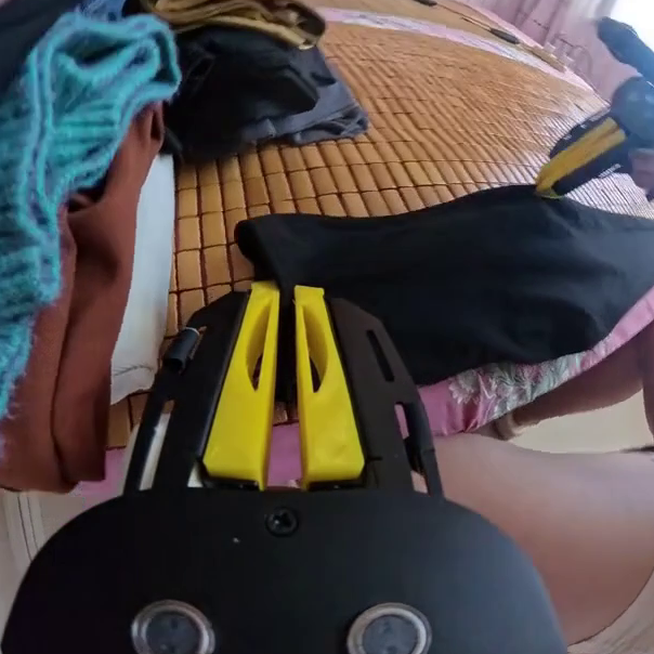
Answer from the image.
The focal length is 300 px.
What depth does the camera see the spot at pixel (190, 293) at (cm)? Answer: 25.9
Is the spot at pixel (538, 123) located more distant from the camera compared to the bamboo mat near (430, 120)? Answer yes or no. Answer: Yes
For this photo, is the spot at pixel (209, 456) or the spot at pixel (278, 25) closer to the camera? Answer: spot at pixel (209, 456)
